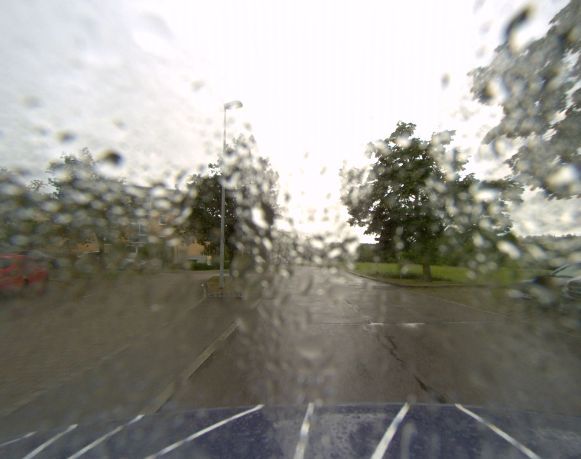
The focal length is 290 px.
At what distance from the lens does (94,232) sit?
19.6 meters

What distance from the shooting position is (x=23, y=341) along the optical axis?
235 inches

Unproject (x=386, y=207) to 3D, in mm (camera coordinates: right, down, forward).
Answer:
(5437, -1184, 15751)

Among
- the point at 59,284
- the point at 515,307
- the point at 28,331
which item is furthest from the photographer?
the point at 59,284

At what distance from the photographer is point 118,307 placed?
30.8 feet

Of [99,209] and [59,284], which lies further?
[99,209]

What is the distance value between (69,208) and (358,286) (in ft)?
56.9

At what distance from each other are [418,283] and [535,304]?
26.9ft

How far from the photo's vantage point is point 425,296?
11.0 meters

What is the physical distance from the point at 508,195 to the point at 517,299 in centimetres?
744

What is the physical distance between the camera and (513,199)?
13394 mm

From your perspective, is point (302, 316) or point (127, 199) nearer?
point (302, 316)

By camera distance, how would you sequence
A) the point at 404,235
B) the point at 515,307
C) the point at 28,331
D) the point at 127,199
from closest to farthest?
the point at 28,331, the point at 515,307, the point at 404,235, the point at 127,199

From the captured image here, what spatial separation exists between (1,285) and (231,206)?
8431 mm

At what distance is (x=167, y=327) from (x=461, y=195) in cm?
1771

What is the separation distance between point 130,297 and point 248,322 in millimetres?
6297

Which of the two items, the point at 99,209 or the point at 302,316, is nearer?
the point at 302,316

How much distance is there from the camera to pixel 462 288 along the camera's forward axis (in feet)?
43.6

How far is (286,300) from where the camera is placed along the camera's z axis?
11.1 metres

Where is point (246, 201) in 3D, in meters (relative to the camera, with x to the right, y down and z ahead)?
(-2.35, -1.48, 16.54)

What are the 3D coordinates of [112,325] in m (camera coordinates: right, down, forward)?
(-4.29, 2.37, 7.13)

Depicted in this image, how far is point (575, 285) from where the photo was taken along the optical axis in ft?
17.4

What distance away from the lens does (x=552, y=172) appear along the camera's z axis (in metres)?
5.28
